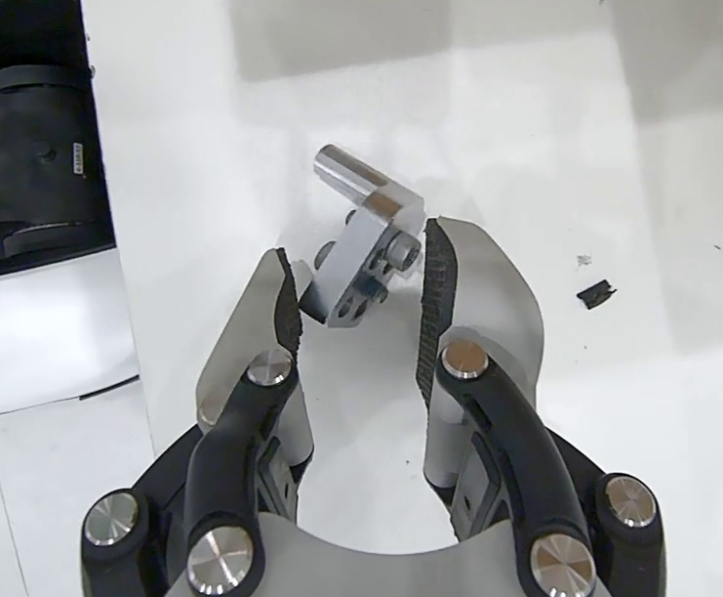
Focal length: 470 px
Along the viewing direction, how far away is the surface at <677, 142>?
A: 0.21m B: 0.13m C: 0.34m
B: 0.13m
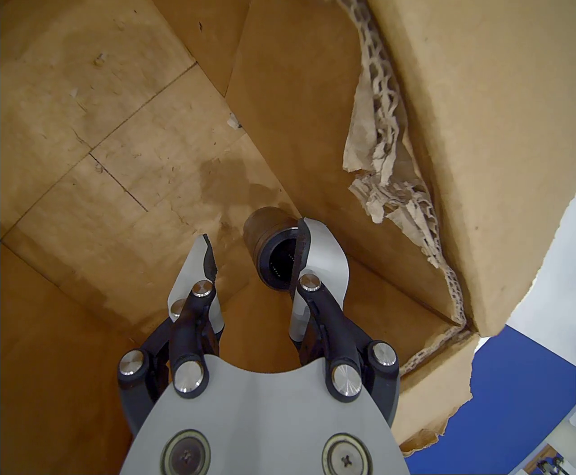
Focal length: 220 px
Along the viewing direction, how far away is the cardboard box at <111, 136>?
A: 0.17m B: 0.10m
A: 0.17m
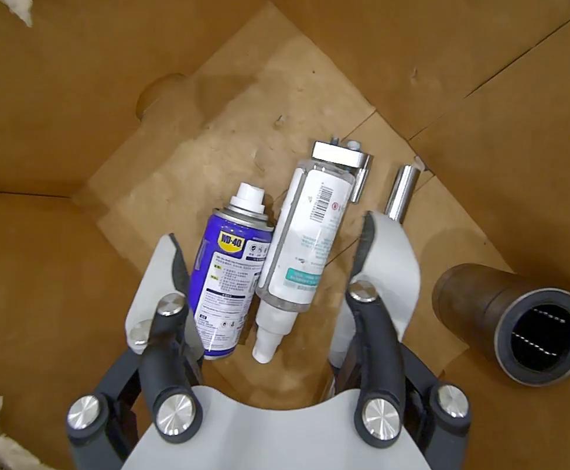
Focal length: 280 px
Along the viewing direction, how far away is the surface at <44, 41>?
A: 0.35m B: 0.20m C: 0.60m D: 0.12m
D: 0.12m
